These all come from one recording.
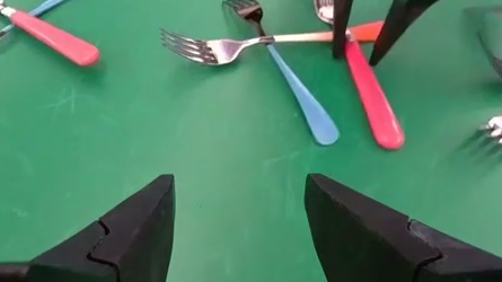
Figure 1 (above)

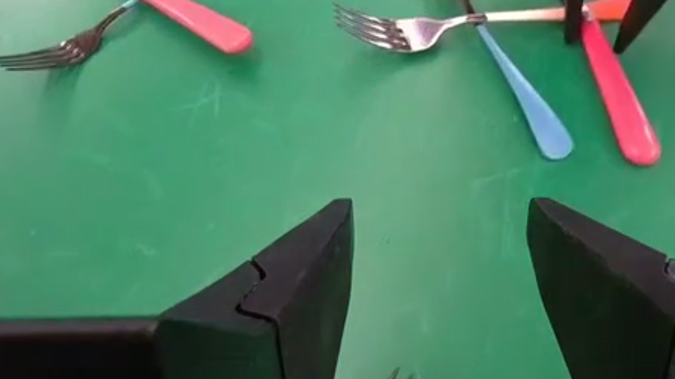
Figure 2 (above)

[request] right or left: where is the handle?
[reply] right
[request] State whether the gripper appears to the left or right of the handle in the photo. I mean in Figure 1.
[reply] left
